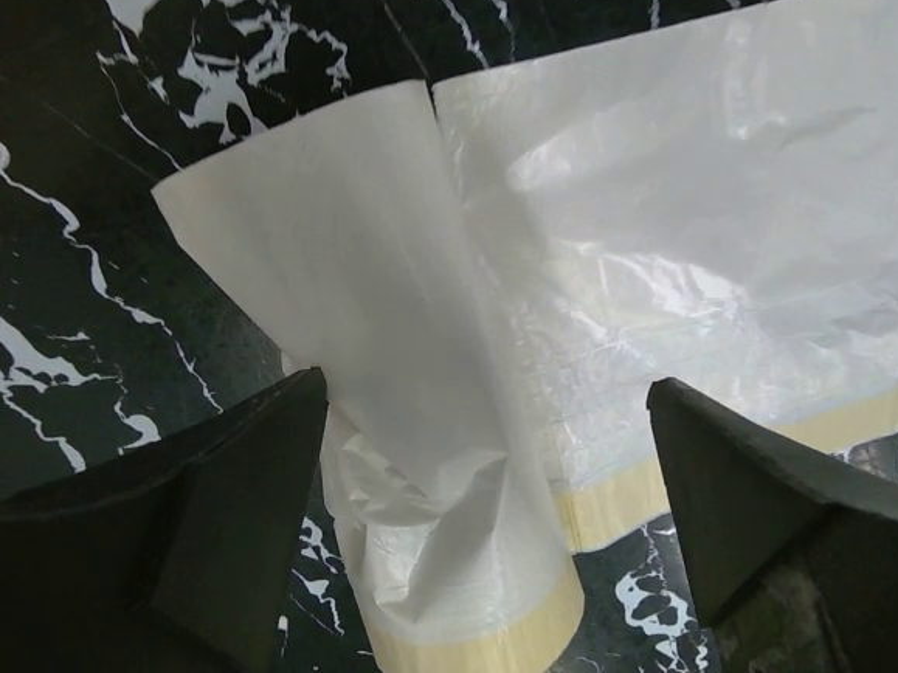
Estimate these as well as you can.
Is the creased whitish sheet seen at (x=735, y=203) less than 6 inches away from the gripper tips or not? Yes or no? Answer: yes
